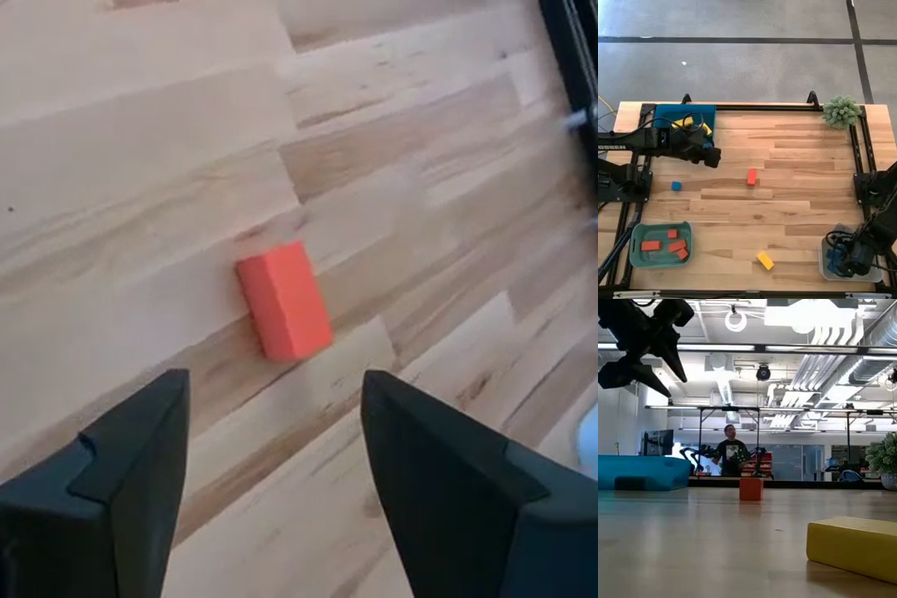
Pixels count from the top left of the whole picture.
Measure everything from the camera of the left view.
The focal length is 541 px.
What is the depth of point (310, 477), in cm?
32.6
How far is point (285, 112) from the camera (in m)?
0.341
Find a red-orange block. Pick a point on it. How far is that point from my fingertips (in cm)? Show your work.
Where the fingertips would meet: pixel (286, 398), depth ≈ 11.0 cm
Red-orange block: pixel (285, 299), depth ≈ 29.0 cm
Ahead = object depth − fingertip depth = 29.0 − 11.0 = 18.0 cm
Right of the fingertips ≈ 1.6 cm
Down from the fingertips ≈ -2.1 cm
Straight-line distance = √(ahead² + right² + down²) = √(18.0² + 1.6² + (-2.1)²) = 18.2 cm
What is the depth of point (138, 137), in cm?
28.6
